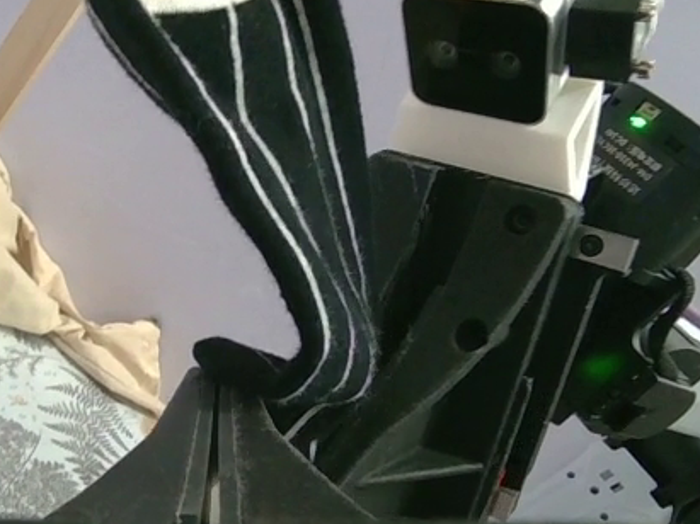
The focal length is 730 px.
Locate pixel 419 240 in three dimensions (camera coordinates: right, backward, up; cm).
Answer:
(1.8, -20.9, 0.6)

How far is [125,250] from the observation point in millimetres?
770

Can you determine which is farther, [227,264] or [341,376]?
[227,264]

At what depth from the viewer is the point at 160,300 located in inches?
31.01

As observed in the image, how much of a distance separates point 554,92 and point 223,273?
1.995 feet

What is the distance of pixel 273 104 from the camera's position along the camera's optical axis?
0.114 metres

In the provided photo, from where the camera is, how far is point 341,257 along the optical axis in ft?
0.420

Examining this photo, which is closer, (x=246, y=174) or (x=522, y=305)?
(x=246, y=174)

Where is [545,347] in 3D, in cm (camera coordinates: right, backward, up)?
(5.4, -21.6, -2.4)

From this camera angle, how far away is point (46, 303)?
667 mm

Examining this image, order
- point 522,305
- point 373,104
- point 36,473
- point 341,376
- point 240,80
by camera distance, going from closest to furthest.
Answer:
1. point 240,80
2. point 341,376
3. point 522,305
4. point 36,473
5. point 373,104

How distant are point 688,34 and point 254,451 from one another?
775 millimetres

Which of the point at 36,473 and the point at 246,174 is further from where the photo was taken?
the point at 36,473

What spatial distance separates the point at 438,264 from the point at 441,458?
5.2 cm

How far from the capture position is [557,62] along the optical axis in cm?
20.5

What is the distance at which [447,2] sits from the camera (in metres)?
0.203

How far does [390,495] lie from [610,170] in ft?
0.476

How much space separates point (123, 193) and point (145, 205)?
1.04 inches

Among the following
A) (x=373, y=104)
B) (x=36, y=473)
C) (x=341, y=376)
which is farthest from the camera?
(x=373, y=104)

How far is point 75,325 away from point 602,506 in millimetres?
513

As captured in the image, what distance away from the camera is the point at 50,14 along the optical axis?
379mm

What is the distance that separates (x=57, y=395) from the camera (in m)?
0.643

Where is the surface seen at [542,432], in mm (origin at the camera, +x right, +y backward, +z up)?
(55, -224, -50)
